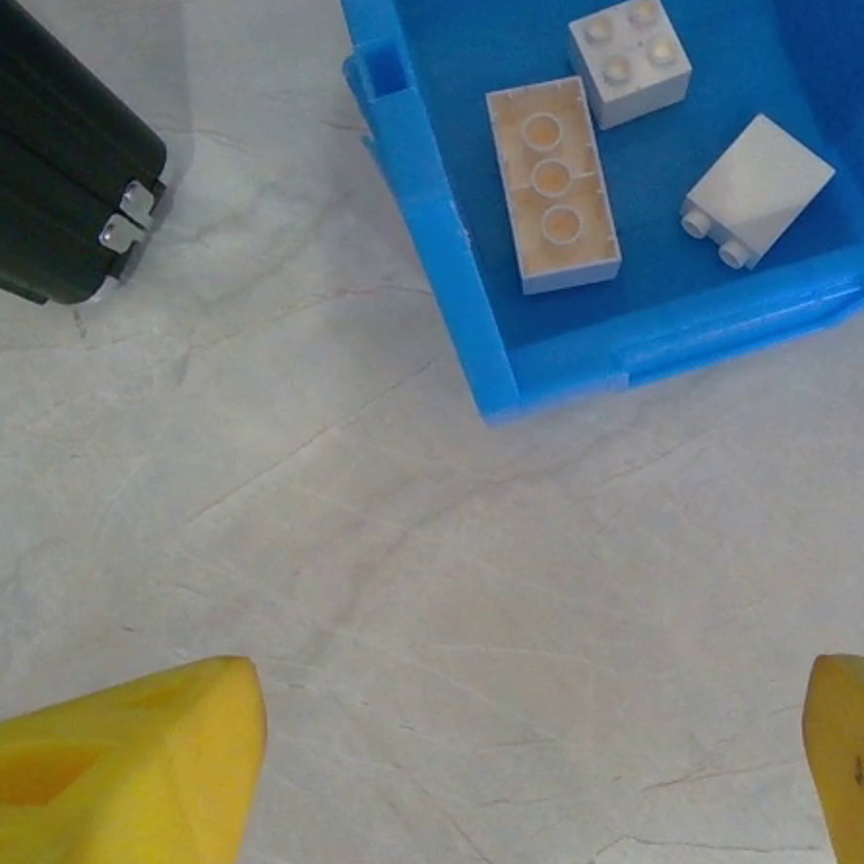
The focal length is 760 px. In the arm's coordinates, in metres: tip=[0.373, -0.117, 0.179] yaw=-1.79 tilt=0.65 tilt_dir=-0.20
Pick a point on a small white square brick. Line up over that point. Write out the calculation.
Small white square brick: pixel (628, 55)
Where the gripper would land: (538, 613)
Error right in the picture ≈ 0.032 m
Error up in the picture ≈ 0.179 m
Picture right, in the arm's axes = (cos(yaw), sin(yaw)) = (cos(-1.79), sin(-1.79)) = (-0.217, -0.976)
Picture up, in the arm's axes = (-sin(yaw), cos(yaw)) = (0.976, -0.217)
Move = error right · picture right + error up · picture up = 0.032 · (-0.217, -0.976) + 0.179 · (0.976, -0.217) = (0.168, -0.070) m
Target = tip + move = (0.373, -0.117) + (0.168, -0.070) = (0.541, -0.187) m
Length of the move = √(0.168² + (-0.070)²) = 0.182 m
Already lined up (within 0.02 m)? 0.182 ≥ 0.02, so no
